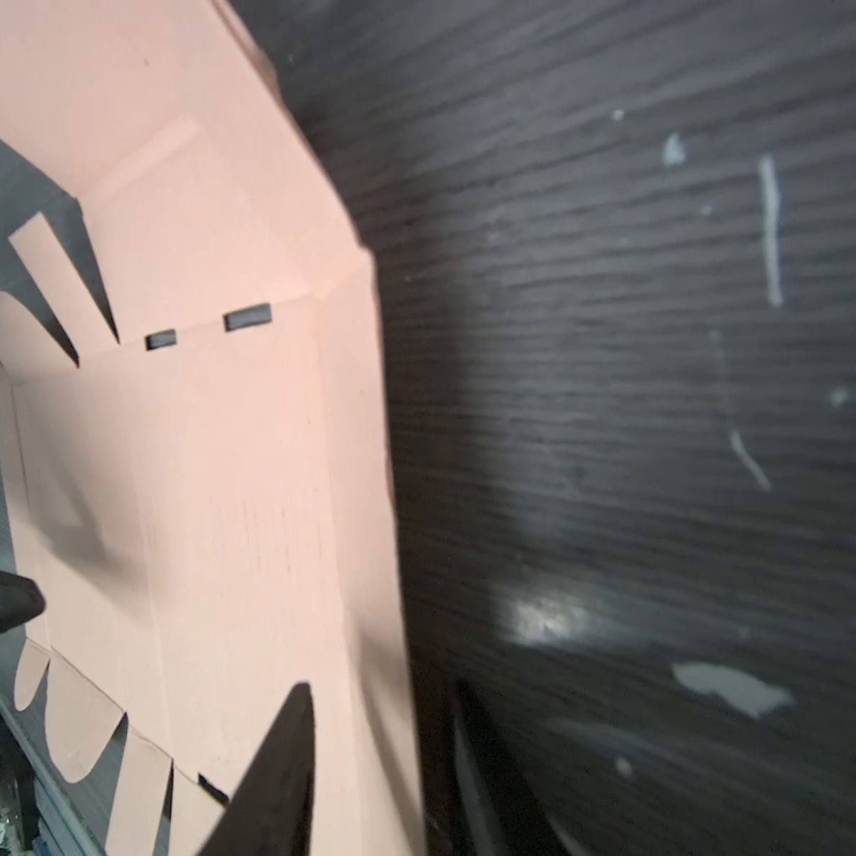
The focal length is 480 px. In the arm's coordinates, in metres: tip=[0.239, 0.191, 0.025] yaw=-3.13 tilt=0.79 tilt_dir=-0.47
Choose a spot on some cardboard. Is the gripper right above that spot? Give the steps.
Cardboard: pixel (197, 459)
Spot straight below the gripper: (398, 690)
Offset right in the picture ≈ -0.069 m
Offset up in the picture ≈ 0.038 m
Picture right, in the arm's axes = (cos(yaw), sin(yaw)) = (cos(-3.13), sin(-3.13)) = (-1.000, -0.012)
Picture up, in the arm's axes = (-sin(yaw), cos(yaw)) = (0.012, -1.000)
Move = offset right × picture right + offset up × picture up = -0.069 × (-1.000, -0.012) + 0.038 × (0.012, -1.000) = (0.069, -0.037) m
Goal = tip + move = (0.239, 0.191) + (0.069, -0.037) = (0.308, 0.154) m
Length of the move = √(0.069² + (-0.037)²) = 0.078 m
Lined up (within 0.02 m)? 0.078 ≥ 0.02, so no
